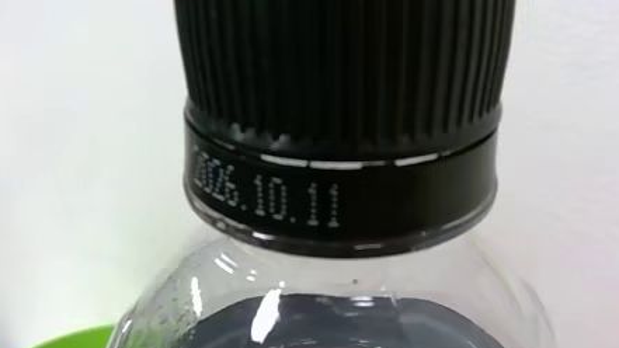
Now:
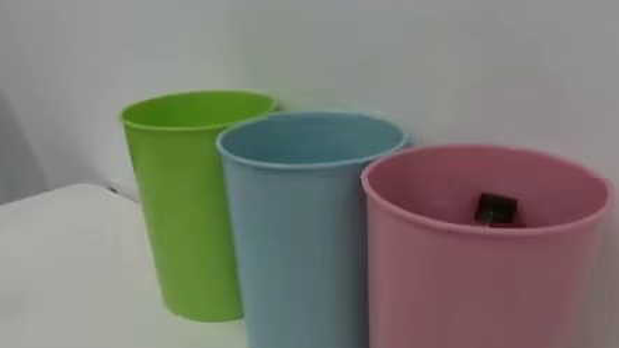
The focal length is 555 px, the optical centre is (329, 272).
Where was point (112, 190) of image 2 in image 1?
out of view
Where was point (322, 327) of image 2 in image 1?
out of view
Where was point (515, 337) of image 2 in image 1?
out of view
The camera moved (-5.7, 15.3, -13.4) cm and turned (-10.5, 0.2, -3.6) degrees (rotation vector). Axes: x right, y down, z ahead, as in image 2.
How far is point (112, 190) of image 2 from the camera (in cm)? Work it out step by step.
Match in image 1: out of view, so can't triangulate
Depth by eye ≈ 99.2 cm
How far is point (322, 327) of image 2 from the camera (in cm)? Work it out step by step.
Match in image 1: out of view, so can't triangulate
Depth by eye ≈ 48.4 cm
